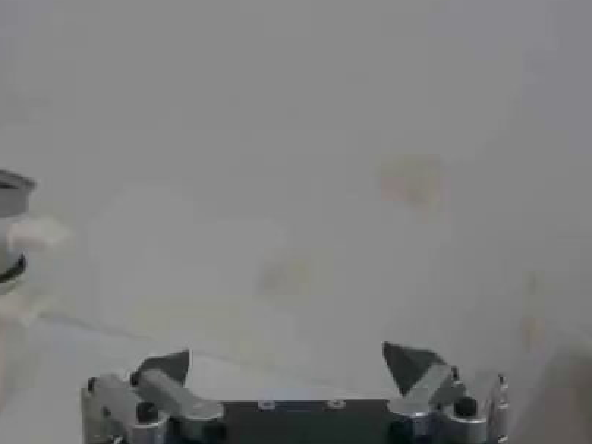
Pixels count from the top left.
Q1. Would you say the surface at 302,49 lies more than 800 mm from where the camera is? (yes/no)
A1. no

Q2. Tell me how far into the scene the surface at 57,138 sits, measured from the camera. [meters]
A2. Seen from the camera, the surface at 57,138 lies at a depth of 0.629 m.

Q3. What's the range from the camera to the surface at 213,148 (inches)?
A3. The distance from the camera to the surface at 213,148 is 24.7 in.

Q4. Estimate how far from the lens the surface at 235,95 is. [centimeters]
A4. The surface at 235,95 lies at roughly 62.3 cm from the camera.

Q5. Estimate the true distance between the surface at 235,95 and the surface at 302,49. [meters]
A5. From the surface at 235,95 to the surface at 302,49 it is 0.103 m.

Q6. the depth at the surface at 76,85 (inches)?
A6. The camera sees the surface at 76,85 at a depth of 24.6 in.

